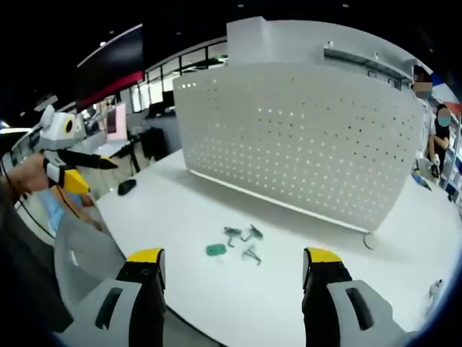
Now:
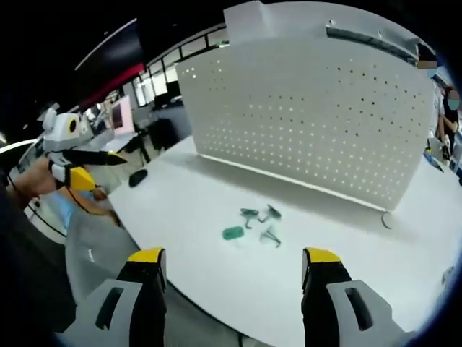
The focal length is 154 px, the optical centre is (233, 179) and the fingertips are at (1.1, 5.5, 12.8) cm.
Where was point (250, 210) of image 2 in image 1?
[233, 228]
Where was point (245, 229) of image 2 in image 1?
[227, 247]
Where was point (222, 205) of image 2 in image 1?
[206, 223]
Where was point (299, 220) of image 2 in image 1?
[280, 240]
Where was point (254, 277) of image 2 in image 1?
[235, 293]
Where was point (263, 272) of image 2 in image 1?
[244, 288]
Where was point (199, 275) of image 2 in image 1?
[183, 288]
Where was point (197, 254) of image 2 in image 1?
[181, 267]
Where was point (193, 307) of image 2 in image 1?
[177, 319]
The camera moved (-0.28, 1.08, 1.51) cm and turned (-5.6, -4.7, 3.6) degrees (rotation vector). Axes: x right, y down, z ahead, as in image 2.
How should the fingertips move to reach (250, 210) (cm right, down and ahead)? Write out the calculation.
Same point in image 1: (233, 228)
Lens distortion: small
With the camera's turn undone = (233, 228) rotated by (5.6, 4.7, -3.6) degrees = (248, 212)
Disparity in x = 248 - 250 = -2 px, too small to triangulate
Depth by eye ~ 33.9 cm
Right of the camera ~ 3.8 cm
Down from the camera ~ 7.0 cm
Offset = (right, down, depth) - fingertips = (3.8, 7.0, 33.9) - (1.1, 5.5, 12.8) = (2.7, 1.5, 21.1) cm
Between the fingers? no
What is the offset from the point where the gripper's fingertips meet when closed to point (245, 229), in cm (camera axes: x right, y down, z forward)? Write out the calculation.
Same point in image 1: (227, 247)
Lens distortion: small
With the camera's turn undone = (227, 247) rotated by (5.6, 4.7, -3.6) degrees = (243, 230)
Disparity in x = 243 - 245 = -2 px, too small to triangulate
Depth by eye ~ 32.1 cm
Right of the camera ~ 2.5 cm
Down from the camera ~ 10.9 cm
Offset = (right, down, depth) - fingertips = (2.5, 10.9, 32.1) - (1.1, 5.5, 12.8) = (1.4, 5.4, 19.3) cm
Between the fingers? no
